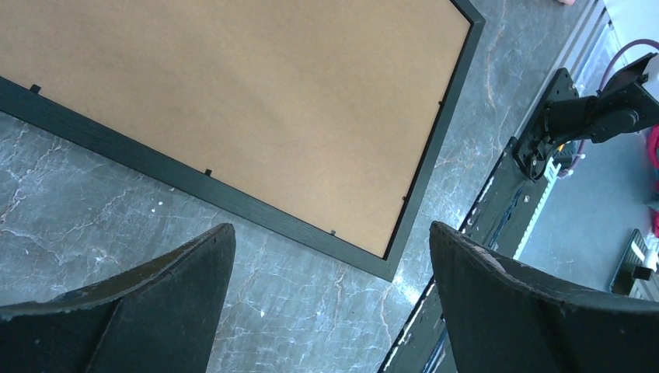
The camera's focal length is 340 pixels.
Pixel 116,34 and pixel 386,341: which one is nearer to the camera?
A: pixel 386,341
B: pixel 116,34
B: pixel 116,34
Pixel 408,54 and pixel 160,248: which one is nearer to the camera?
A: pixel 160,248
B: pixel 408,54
A: pixel 160,248
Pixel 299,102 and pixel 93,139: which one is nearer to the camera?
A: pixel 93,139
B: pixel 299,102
A: pixel 93,139
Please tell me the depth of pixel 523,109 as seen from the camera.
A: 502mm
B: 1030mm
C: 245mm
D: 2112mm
A: 502mm
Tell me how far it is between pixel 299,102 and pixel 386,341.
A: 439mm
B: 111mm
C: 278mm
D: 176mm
C: 278mm
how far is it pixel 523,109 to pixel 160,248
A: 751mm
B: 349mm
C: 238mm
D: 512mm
D: 512mm
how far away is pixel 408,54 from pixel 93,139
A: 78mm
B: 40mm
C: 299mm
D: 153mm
C: 299mm
